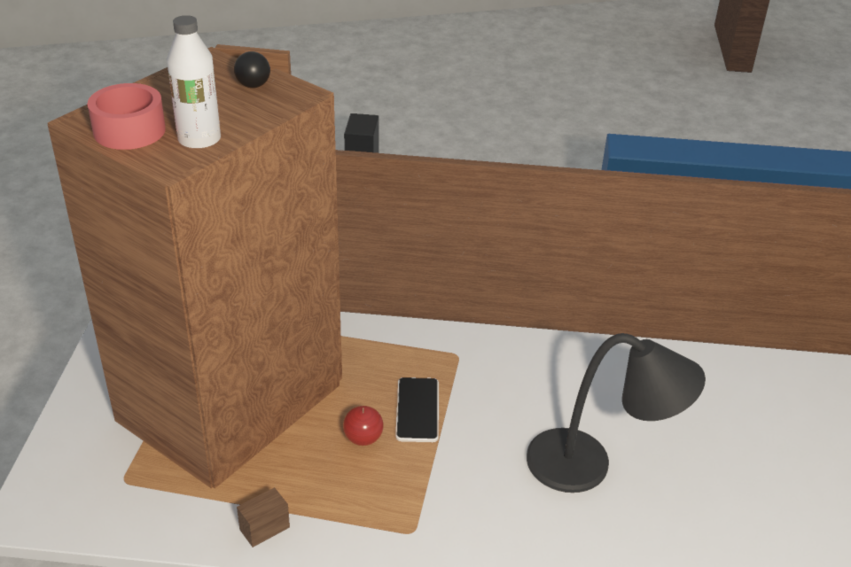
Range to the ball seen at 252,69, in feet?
5.0 feet or so.

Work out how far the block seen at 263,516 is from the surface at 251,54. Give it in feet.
My estimate is 2.3 feet.

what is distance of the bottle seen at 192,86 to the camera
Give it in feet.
Its depth is about 4.5 feet.

